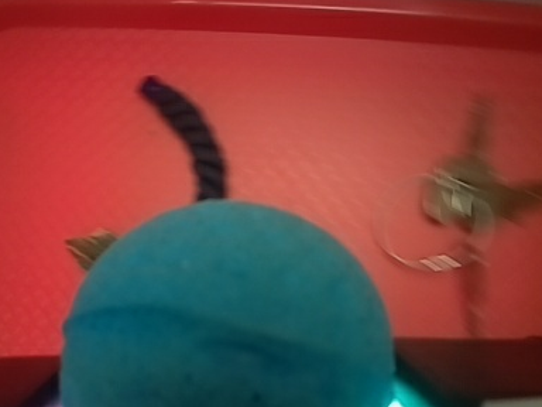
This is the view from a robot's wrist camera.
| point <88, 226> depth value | 11 inches. |
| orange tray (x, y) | <260, 10> |
